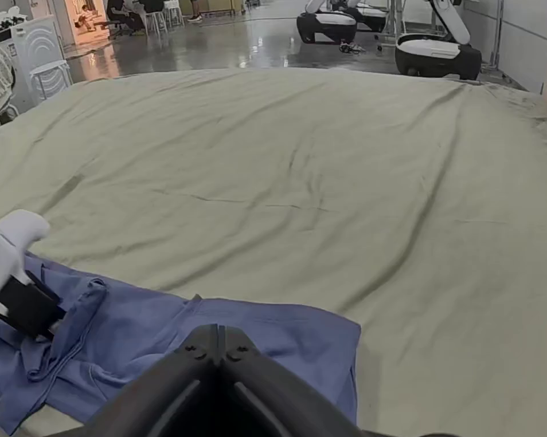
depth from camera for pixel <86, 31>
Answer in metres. roughly 5.954 metres
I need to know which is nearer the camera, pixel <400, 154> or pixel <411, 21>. pixel <400, 154>
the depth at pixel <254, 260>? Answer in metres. roughly 0.385 metres
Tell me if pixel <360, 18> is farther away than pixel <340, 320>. yep
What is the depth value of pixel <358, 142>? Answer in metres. roughly 0.616 metres
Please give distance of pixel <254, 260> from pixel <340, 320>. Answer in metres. roughly 0.129 metres
